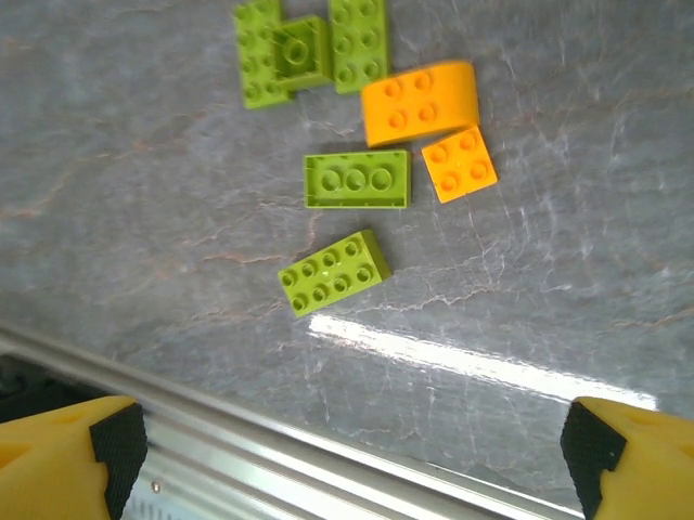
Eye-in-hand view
**Question:** In pixel coordinates, is x of the orange brick @ (459, 163) minus x of the lime green brick @ (350, 265) negative or positive?
[1] negative [2] positive
**Answer:** [2] positive

**Question:** If I slice the image with a vertical cut through the gripper, which piece, left or right, would not contain the orange brick @ (459, 163)?
[1] left [2] right
**Answer:** [1] left

